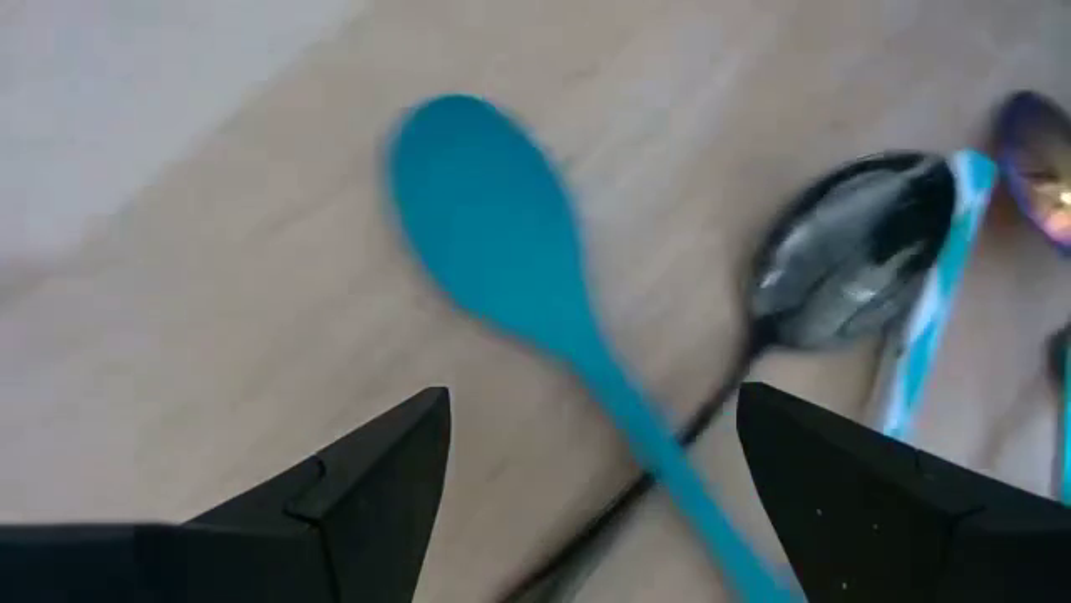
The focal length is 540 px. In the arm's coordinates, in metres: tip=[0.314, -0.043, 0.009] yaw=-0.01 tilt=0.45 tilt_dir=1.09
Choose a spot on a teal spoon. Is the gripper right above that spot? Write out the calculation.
Teal spoon: at (536, 319)
Spot straight below the gripper: (565, 392)
Gap right in the picture ≈ -0.007 m
Gap up in the picture ≈ 0.017 m
Picture right, in the arm's axes = (cos(yaw), sin(yaw)) = (cos(-0.01), sin(-0.01)) = (1.000, -0.010)
Picture up, in the arm's axes = (-sin(yaw), cos(yaw)) = (0.010, 1.000)
Move = gap right × picture right + gap up × picture up = -0.007 × (1.000, -0.010) + 0.017 × (0.010, 1.000) = (-0.007, 0.017) m
New position = tip + move = (0.314, -0.043) + (-0.007, 0.017) = (0.307, -0.026) m
Distance to move = √((-0.007)² + 0.017²) = 0.018 m
Lined up (within 0.02 m)? 0.018 < 0.02, so yes
